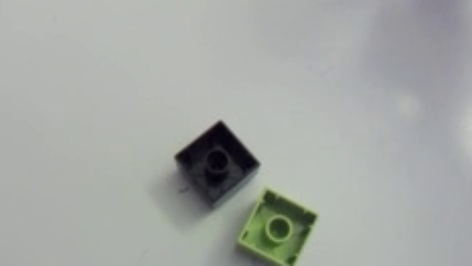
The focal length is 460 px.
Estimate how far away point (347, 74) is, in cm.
26.1
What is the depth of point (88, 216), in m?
0.253
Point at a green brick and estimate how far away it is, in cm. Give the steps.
Location: (278, 226)
Edge pixels: (262, 259), (290, 202)
Size in pixels = sqrt((290 - 262)**2 + (259 - 202)**2) = 64 px
Physical size ~ 3.2 cm
Depth = focal length * physical size / size in pixels = 460 * 3.2 / 64 = 23.0 cm
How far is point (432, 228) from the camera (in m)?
0.232
